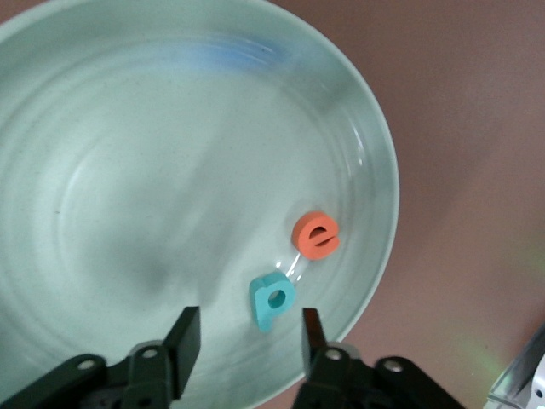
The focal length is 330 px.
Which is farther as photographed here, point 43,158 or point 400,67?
point 400,67

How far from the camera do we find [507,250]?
27.2cm

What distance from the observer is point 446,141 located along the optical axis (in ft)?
0.666

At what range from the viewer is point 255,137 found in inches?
6.04

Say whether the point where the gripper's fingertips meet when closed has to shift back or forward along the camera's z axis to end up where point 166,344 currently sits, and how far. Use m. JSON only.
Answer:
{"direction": "back", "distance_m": 0.041}

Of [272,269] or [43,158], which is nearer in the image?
[43,158]

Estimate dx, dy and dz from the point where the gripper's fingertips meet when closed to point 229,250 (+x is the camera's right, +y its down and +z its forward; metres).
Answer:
(-0.012, -0.037, 0.005)

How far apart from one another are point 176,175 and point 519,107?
8.79 inches

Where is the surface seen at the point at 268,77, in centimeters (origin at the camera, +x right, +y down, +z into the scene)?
(-0.2, -5.5, 14.0)

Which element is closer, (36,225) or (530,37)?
(36,225)

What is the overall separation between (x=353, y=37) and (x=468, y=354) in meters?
0.306

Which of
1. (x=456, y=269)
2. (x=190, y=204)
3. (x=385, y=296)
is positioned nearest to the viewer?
(x=190, y=204)

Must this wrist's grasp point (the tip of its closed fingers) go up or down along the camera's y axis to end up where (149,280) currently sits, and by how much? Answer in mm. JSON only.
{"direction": "up", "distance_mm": 24}

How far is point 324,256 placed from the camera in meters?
0.185

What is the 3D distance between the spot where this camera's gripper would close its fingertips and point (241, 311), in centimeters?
2.1

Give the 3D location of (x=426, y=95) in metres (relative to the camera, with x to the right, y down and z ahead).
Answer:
(0.086, -0.063, 0.185)

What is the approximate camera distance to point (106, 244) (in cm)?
14.4

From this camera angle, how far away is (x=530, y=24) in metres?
0.195

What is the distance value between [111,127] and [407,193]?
0.168 metres

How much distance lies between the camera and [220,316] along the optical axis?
180 mm

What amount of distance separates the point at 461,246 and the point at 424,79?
13.3cm

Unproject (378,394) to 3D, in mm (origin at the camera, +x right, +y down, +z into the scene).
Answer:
(32, 59, 102)

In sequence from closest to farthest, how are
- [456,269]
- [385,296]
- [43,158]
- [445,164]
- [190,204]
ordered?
1. [43,158]
2. [190,204]
3. [445,164]
4. [385,296]
5. [456,269]

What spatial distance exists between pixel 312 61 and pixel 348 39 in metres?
0.036

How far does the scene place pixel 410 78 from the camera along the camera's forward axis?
17.7cm

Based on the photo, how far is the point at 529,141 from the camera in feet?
0.765

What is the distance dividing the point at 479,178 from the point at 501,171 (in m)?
0.021
